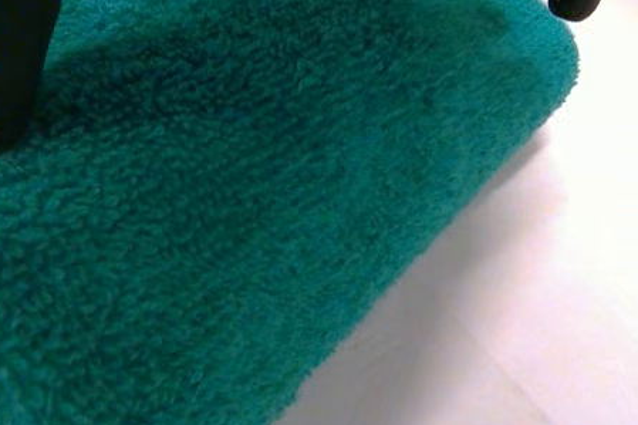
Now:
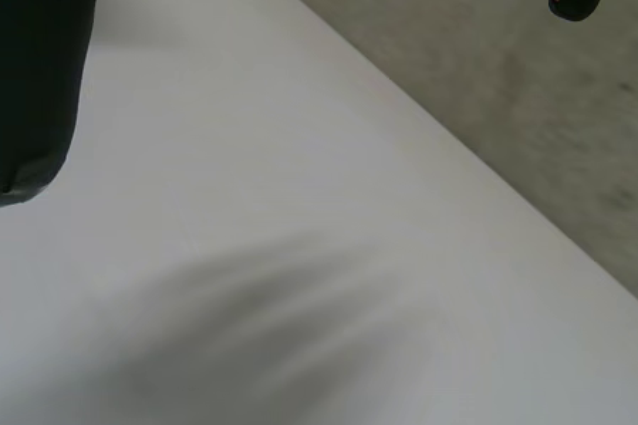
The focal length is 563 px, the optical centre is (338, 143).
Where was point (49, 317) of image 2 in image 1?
[393, 333]
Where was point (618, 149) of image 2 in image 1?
out of view
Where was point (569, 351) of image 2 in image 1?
out of view
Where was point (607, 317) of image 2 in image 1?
out of view
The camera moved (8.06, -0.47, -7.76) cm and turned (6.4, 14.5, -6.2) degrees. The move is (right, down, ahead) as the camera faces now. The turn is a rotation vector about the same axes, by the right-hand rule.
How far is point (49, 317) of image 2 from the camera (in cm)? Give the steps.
Match in image 1: (393, 333)
Lens distortion: small
Without the rotation = (393, 333) rotated by (-6.4, -14.5, 6.2) degrees = (223, 406)
Shift in x = 223 − 49 = 174 px
Pixels from centre = 223 − 338 = -115 px
Depth = (focal length × move right − pixels from centre × move ahead) ÷ shift = (563 × 8.06 − (-115) × (-7.76)) ÷ 174 = (4537.78 − 892.4) ÷ 174 = 3645.38 ÷ 174 = 21.0 cm
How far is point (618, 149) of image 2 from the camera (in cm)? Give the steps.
Match in image 1: out of view, so can't triangulate
Depth ≈ 60.9 cm
